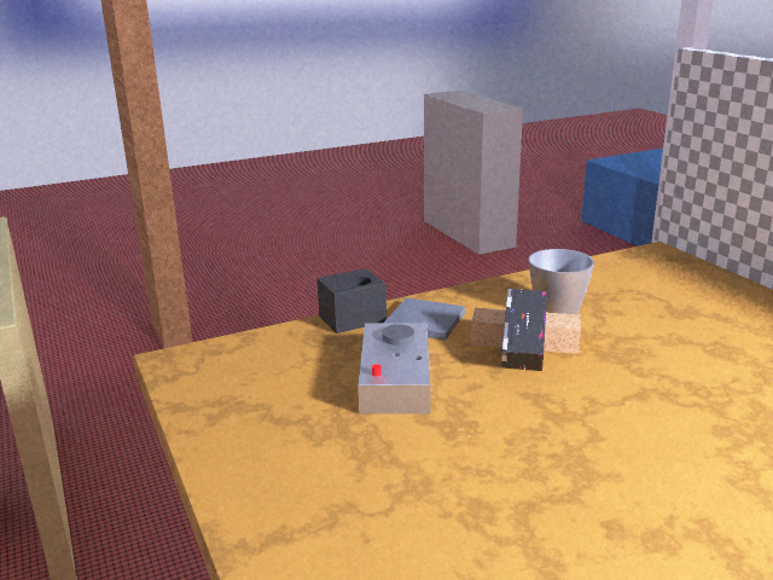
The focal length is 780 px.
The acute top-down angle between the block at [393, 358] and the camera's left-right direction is 89°.
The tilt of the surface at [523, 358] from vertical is 31°.
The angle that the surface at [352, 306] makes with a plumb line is 0°.
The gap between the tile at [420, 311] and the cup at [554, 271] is 3 inches.
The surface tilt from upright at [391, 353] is 88°.
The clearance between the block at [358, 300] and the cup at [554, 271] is 7 inches.
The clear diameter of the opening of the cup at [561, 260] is 3 inches.
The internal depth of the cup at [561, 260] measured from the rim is 3 inches.
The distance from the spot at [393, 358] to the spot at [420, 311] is 7 inches.
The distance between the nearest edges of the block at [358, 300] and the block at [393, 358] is 2 inches.
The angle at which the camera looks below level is 24°.
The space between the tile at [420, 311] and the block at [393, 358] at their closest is 1 inch.
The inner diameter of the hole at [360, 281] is 1 inch.
